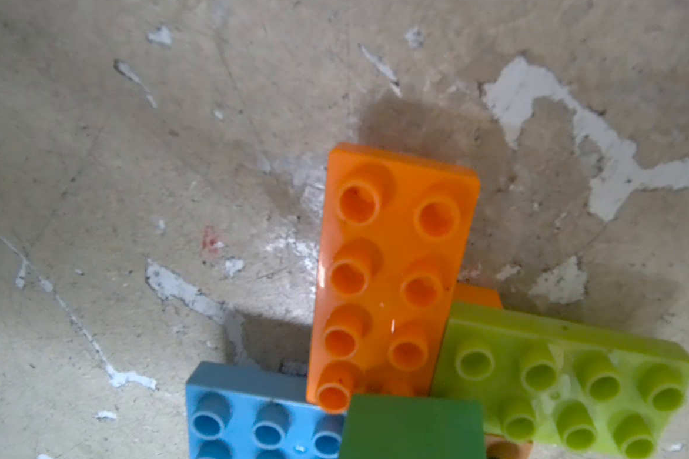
<question>Compared with 0.01 m, is the lime brick seen at (581, 387) narrower? Write 1 for yes and 0 for no.</question>
<answer>0</answer>
<question>which direction does the lime brick seen at (581, 387) need to be dragged to reach the orange brick seen at (397, 216), right or left?</question>
<answer>left</answer>
<question>Which direction in the image, down or up, should the orange brick seen at (397, 216) be moved toward the lime brick seen at (581, 387)?</question>
<answer>down</answer>
